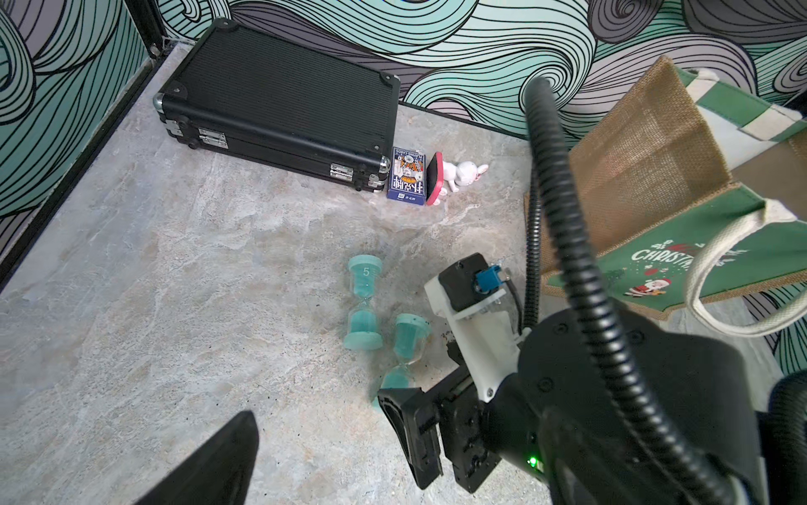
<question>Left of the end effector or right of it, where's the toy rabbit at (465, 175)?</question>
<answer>right</answer>
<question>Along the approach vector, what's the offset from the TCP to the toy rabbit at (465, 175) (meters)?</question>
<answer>around 0.405 meters</answer>
